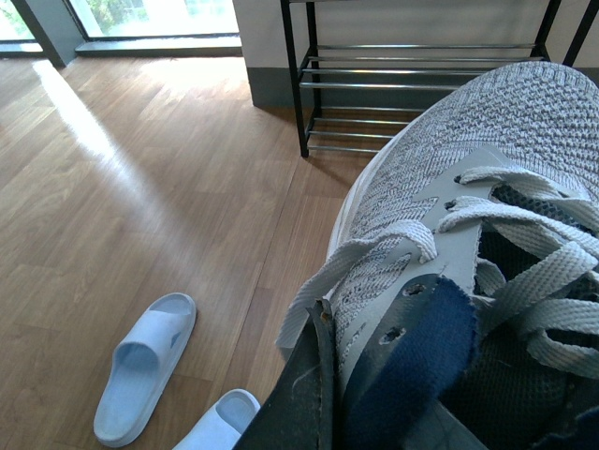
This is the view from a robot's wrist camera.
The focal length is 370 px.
front-most of the raised grey sneaker @ (487, 179), the spot at pixel (549, 139) - the raised grey sneaker @ (487, 179)
additional distance the spot at pixel (99, 63) beyond the spot at pixel (74, 368) - 83.0 cm
the spot at pixel (74, 368) to the spot at pixel (135, 205) straight line - 38.2 cm
camera depth of the spot at pixel (135, 205) - 87.6 cm
the spot at pixel (459, 247) z-depth - 8.8 cm
depth diff the spot at pixel (227, 259) - the spot at pixel (270, 400) - 67.4 cm
3D dist the raised grey sneaker @ (487, 179) to the spot at pixel (99, 63) - 171.6 cm
